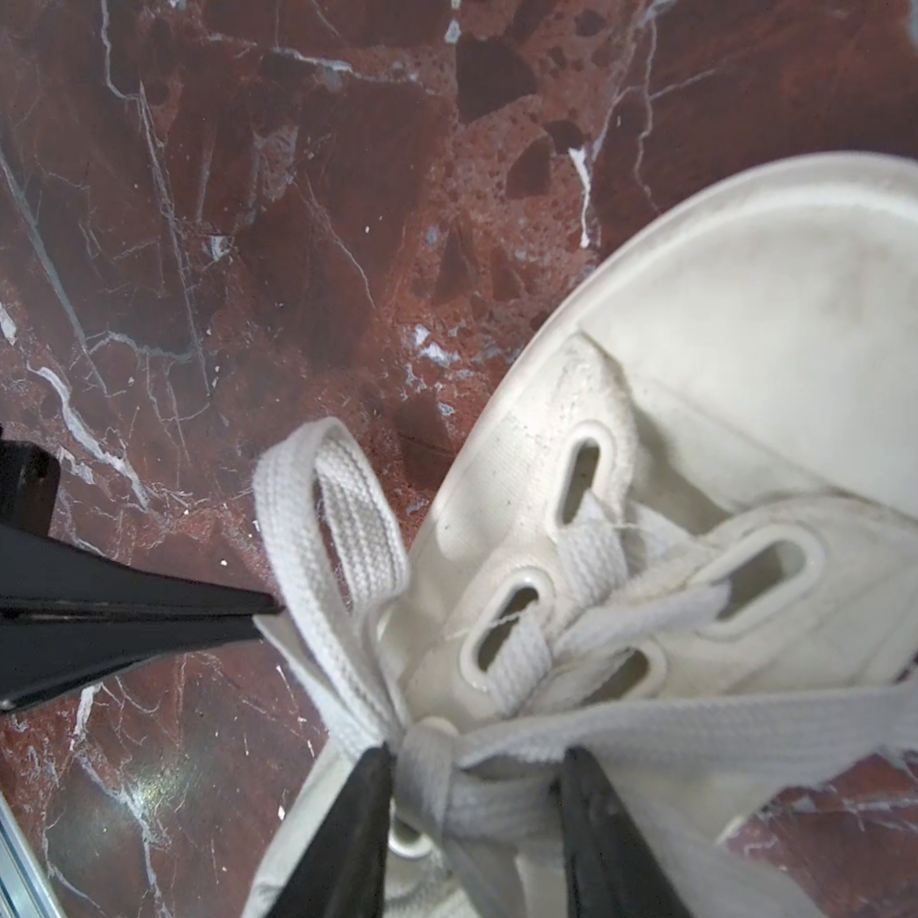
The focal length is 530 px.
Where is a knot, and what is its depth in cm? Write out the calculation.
Position in the image: (424, 757)
Opposite edges: (395, 772), (451, 782)
Apparent size = sqrt((451 - 395)^2 + (782 - 772)^2) = 57 px
Real size ≈ 1.0 cm
Distance = focal length * real size / apparent size = 530 * 1.0 / 57 = 9.3 cm
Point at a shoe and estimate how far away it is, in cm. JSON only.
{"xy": [731, 492], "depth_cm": 9.4}
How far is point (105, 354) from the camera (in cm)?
26.0
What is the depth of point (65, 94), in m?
0.269
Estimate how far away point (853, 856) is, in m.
0.127
